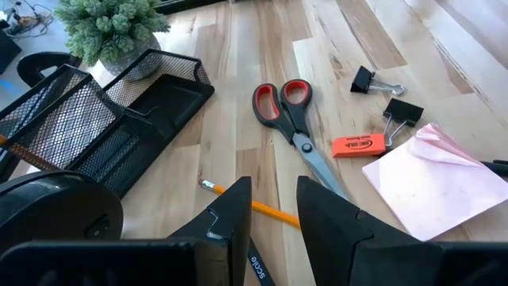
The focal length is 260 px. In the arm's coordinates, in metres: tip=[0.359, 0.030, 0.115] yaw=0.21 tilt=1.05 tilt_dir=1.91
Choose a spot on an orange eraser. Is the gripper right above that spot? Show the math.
Orange eraser: pixel (366, 145)
Where the gripper would land: (305, 269)
Offset right in the picture ≈ 0.072 m
Offset up in the picture ≈ 0.102 m
Picture right, in the arm's axes = (cos(yaw), sin(yaw)) = (cos(0.21), sin(0.21)) = (0.978, 0.208)
Picture up, in the arm's axes = (-sin(yaw), cos(yaw)) = (-0.208, 0.978)
Move = offset right × picture right + offset up × picture up = 0.072 × (0.978, 0.208) + 0.102 × (-0.208, 0.978) = (0.049, 0.115) m
New position = tip + move = (0.359, 0.030) + (0.049, 0.115) = (0.408, 0.145) m
Distance to move = √(0.049² + 0.115²) = 0.125 m
Lined up (within 0.02 m)? 0.125 ≥ 0.02, so no
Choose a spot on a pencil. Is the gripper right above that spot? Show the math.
Pencil: pixel (281, 215)
Where the gripper would land: (305, 269)
Offset right in the picture ≈ -0.016 m
Offset up in the picture ≈ 0.044 m
Picture right, in the arm's axes = (cos(yaw), sin(yaw)) = (cos(0.21), sin(0.21)) = (0.978, 0.208)
Picture up, in the arm's axes = (-sin(yaw), cos(yaw)) = (-0.208, 0.978)
Move = offset right × picture right + offset up × picture up = -0.016 × (0.978, 0.208) + 0.044 × (-0.208, 0.978) = (-0.025, 0.040) m
New position = tip + move = (0.359, 0.030) + (-0.025, 0.040) = (0.334, 0.070) m
Distance to move = √((-0.025)² + 0.040²) = 0.047 m
Lined up (within 0.02 m)? 0.047 ≥ 0.02, so no
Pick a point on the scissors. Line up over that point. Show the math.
Scissors: pixel (291, 126)
Where the gripper would land: (305, 269)
Offset right in the picture ≈ 0.004 m
Offset up in the picture ≈ 0.141 m
Picture right, in the arm's axes = (cos(yaw), sin(yaw)) = (cos(0.21), sin(0.21)) = (0.978, 0.208)
Picture up, in the arm's axes = (-sin(yaw), cos(yaw)) = (-0.208, 0.978)
Move = offset right × picture right + offset up × picture up = 0.004 × (0.978, 0.208) + 0.141 × (-0.208, 0.978) = (-0.025, 0.139) m
New position = tip + move = (0.359, 0.030) + (-0.025, 0.139) = (0.334, 0.169) m
Distance to move = √((-0.025)² + 0.139²) = 0.141 m
Lined up before the move (within 0.02 m)? 0.141 ≥ 0.02, so no
